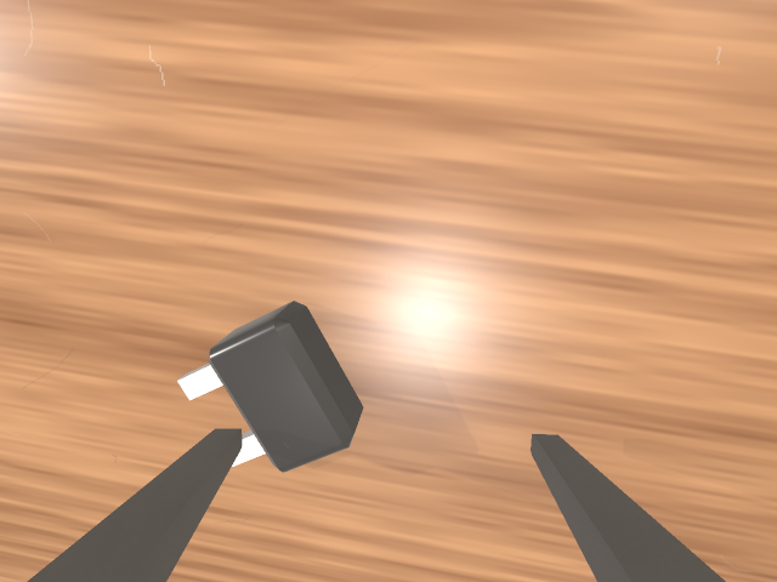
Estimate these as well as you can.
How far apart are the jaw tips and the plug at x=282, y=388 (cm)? 2.8 centimeters
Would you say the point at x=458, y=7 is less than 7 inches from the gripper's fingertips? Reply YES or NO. YES
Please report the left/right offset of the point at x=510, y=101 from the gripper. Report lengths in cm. 2.8 centimeters right
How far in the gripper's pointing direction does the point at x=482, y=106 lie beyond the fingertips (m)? 0.009 meters
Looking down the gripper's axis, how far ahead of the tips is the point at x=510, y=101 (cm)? 0.8 centimeters
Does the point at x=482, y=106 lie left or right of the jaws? Right
